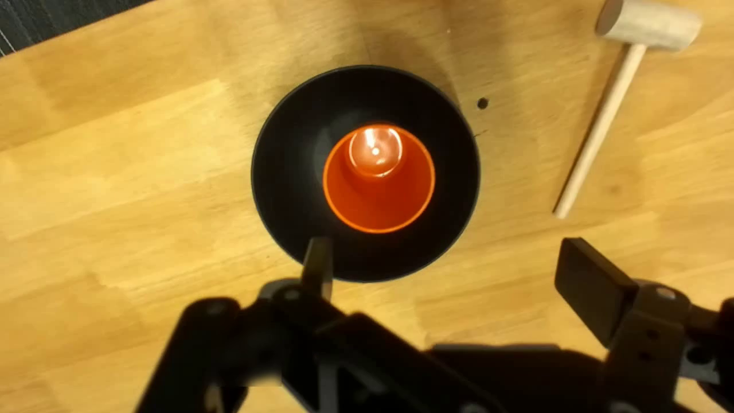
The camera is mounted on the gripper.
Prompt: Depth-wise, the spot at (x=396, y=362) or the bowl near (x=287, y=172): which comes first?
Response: spot at (x=396, y=362)

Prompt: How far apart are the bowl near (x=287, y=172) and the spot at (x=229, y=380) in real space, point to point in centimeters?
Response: 27

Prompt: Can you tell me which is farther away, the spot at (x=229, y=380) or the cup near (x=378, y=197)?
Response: cup near (x=378, y=197)

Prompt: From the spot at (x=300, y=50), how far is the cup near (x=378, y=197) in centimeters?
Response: 14

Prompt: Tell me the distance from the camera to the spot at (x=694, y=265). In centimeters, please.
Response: 43

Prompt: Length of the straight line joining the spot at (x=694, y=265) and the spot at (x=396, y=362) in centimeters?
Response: 48

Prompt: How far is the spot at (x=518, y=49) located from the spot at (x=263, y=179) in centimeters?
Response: 24

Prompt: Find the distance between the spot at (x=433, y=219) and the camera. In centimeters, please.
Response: 37

